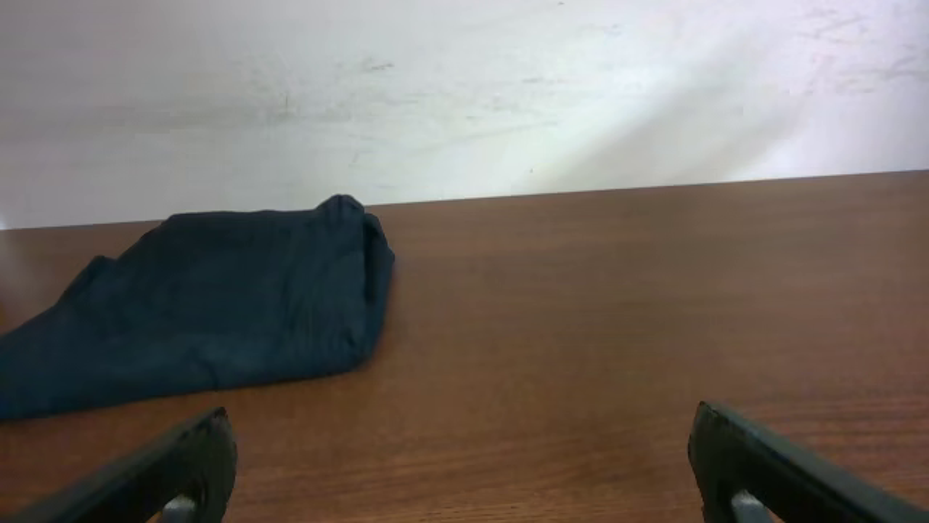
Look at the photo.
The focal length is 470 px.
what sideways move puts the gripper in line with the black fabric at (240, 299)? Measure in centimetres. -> 17.9 cm left
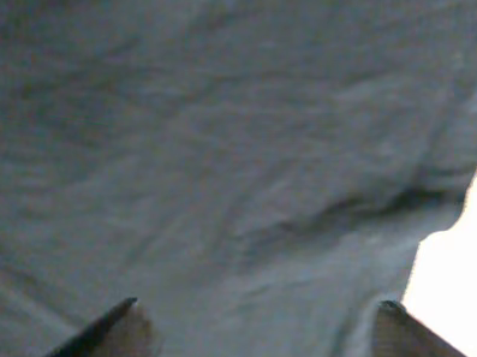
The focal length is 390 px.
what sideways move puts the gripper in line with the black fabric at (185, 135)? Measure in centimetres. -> 4.5 cm left
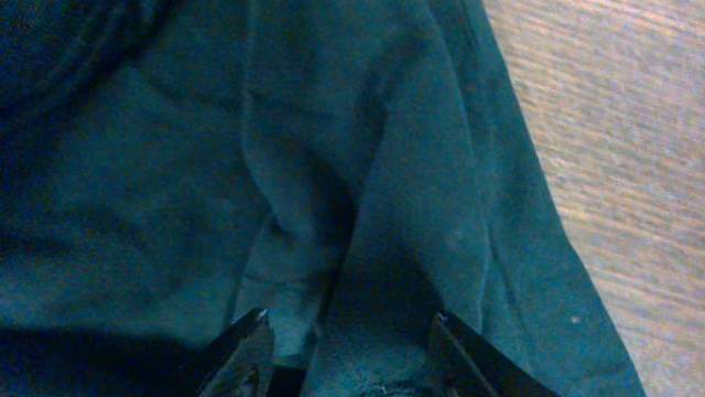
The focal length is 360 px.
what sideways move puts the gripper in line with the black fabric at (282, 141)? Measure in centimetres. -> 2.0 cm left
